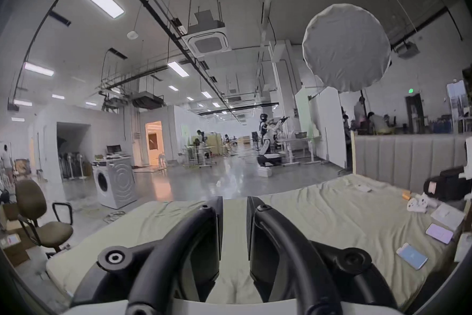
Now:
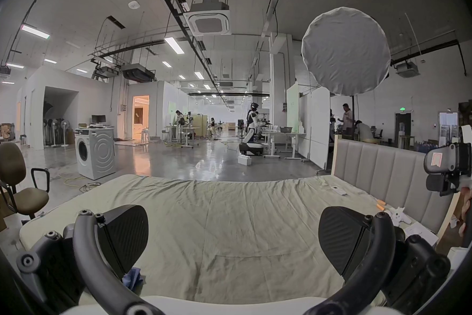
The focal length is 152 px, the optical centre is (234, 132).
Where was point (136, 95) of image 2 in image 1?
[147, 122]
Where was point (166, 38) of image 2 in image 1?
[169, 63]
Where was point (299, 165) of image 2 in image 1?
[320, 169]
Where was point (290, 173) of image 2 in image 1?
[312, 178]
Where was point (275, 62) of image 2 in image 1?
[278, 69]
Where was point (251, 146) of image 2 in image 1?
[269, 157]
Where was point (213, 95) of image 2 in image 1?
[224, 112]
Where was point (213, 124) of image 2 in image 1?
[227, 140]
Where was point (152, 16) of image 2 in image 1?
[152, 43]
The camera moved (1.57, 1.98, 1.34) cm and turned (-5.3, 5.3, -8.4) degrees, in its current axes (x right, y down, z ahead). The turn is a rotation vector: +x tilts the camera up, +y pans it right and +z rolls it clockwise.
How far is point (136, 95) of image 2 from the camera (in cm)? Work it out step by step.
Match in image 1: (147, 122)
Lens distortion: too large to triangulate
Depth by eye ≈ 651.8 cm
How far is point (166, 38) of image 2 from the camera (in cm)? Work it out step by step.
Match in image 1: (169, 63)
Lens distortion: too large to triangulate
Depth by eye ≈ 360.4 cm
